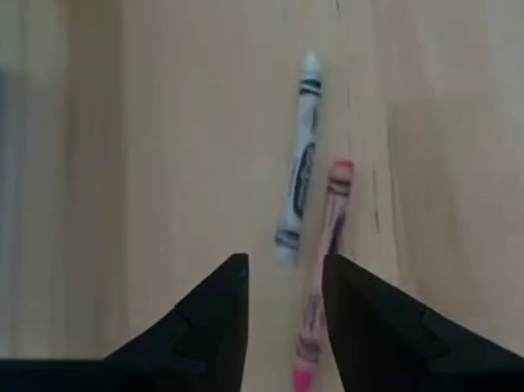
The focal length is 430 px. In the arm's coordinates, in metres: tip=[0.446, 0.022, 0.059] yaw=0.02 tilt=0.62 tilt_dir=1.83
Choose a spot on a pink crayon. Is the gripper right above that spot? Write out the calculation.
Pink crayon: pixel (312, 334)
Spot straight below the gripper: (307, 285)
Gap right in the picture ≈ 0.002 m
Gap up in the picture ≈ -0.018 m
Picture right, in the arm's axes = (cos(yaw), sin(yaw)) = (cos(0.02), sin(0.02)) = (1.000, 0.020)
Picture up, in the arm's axes = (-sin(yaw), cos(yaw)) = (-0.020, 1.000)
Move = gap right · picture right + gap up · picture up = 0.002 · (1.000, 0.020) + (-0.018) · (-0.020, 1.000) = (0.002, -0.018) m
Goal = tip + move = (0.446, 0.022) + (0.002, -0.018) = (0.448, 0.004) m
Distance to move = √(0.002² + (-0.018)²) = 0.018 m
Lined up (within 0.02 m)? 0.018 < 0.02, so yes
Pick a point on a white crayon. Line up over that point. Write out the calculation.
White crayon: pixel (309, 84)
Spot straight below the gripper: (307, 285)
Gap right in the picture ≈ 0.005 m
Gap up in the picture ≈ 0.080 m
Picture right, in the arm's axes = (cos(yaw), sin(yaw)) = (cos(0.02), sin(0.02)) = (1.000, 0.020)
Picture up, in the arm's axes = (-sin(yaw), cos(yaw)) = (-0.020, 1.000)
Move = gap right · picture right + gap up · picture up = 0.005 · (1.000, 0.020) + 0.080 · (-0.020, 1.000) = (0.003, 0.080) m
Goal = tip + move = (0.446, 0.022) + (0.003, 0.080) = (0.449, 0.102) m
Distance to move = √(0.003² + 0.080²) = 0.080 m
Lined up before moving (within 0.02 m)? 0.080 ≥ 0.02, so no
